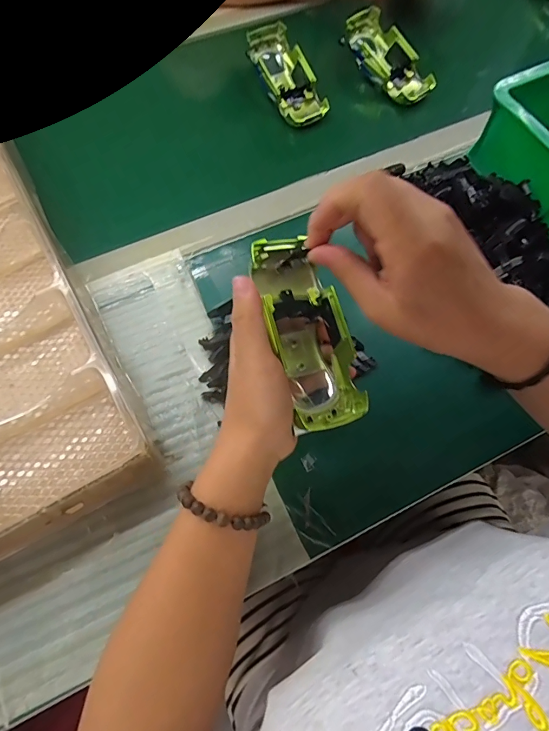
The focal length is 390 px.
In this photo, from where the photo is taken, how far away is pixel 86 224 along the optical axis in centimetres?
79.9

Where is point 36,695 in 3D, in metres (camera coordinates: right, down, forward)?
(-0.161, 0.222, 0.266)

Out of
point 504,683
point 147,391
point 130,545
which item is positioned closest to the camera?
point 504,683

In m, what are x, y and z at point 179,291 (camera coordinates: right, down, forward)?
(-0.092, -0.072, 0.383)

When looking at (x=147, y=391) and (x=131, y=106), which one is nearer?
(x=147, y=391)

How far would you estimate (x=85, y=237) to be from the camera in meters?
0.803

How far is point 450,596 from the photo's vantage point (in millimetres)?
220

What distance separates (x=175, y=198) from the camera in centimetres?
81.2

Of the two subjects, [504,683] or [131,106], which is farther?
[131,106]

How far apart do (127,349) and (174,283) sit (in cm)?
8.1

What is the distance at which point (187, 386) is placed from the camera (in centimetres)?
34.7

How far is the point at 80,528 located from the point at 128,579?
5.4 centimetres

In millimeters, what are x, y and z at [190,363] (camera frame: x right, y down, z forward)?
(-76, -2, 356)

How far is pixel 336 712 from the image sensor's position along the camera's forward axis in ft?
0.594

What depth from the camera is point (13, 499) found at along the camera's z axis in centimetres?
30.2

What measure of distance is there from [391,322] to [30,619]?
32.1 centimetres

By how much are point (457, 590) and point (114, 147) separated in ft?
2.834

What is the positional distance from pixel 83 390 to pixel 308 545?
22.4 centimetres

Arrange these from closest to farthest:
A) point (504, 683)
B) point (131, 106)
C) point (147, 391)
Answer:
point (504, 683) < point (147, 391) < point (131, 106)

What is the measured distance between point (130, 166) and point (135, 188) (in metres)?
0.039

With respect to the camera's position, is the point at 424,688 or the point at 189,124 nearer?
the point at 424,688

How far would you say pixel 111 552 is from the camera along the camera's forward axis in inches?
11.78

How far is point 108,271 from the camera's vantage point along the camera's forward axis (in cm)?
39.3
